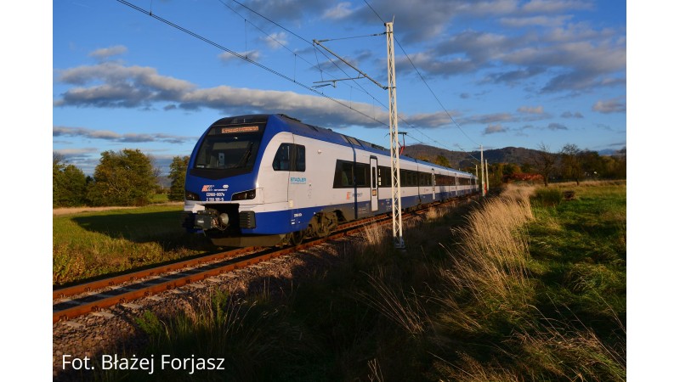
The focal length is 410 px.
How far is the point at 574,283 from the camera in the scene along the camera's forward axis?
5.91m

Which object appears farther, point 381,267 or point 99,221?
point 99,221

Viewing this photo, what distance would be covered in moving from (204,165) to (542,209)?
15818 millimetres

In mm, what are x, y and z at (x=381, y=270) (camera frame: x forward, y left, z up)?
(7547, -765, -1476)

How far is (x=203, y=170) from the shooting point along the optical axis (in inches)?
394

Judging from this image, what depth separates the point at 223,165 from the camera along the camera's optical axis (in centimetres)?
998

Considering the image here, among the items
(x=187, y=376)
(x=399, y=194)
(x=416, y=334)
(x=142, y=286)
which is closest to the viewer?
(x=187, y=376)

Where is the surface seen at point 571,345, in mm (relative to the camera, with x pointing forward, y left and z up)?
(3549, -2022, -1354)

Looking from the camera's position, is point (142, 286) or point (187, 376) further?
point (142, 286)

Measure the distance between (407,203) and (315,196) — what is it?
10248mm

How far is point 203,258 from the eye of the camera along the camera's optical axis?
9.41 meters

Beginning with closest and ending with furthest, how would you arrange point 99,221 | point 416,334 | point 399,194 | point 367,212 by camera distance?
point 416,334
point 399,194
point 367,212
point 99,221

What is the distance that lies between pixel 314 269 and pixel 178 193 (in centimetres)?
6074

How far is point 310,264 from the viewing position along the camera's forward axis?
9.39 m

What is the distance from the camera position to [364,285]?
7527 millimetres

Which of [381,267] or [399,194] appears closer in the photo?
[381,267]

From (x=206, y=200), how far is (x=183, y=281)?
269 centimetres

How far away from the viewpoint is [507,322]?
466cm

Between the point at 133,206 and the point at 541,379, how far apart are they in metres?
59.5

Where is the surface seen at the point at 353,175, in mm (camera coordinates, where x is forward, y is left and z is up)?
(14492, -470, 561)

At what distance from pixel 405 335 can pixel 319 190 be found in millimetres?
7373

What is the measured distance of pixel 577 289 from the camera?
567cm

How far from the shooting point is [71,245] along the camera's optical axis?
1166cm
